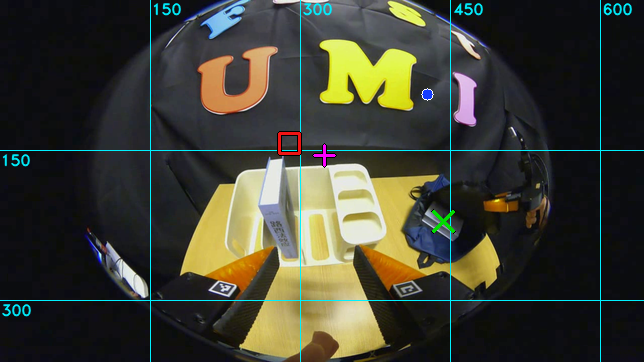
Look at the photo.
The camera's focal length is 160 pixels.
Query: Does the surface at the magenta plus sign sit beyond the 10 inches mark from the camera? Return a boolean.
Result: True
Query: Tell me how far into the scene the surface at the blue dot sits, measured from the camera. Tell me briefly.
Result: About 15.8 inches.
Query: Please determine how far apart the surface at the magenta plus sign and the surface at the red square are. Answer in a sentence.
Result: My estimate is 5.1 inches.
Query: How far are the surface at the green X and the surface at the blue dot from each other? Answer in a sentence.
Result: That's roughly 20.0 inches.
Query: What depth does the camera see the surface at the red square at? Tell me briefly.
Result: 20.1 inches.
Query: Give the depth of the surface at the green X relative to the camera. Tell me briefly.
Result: About 15.1 inches from the camera.
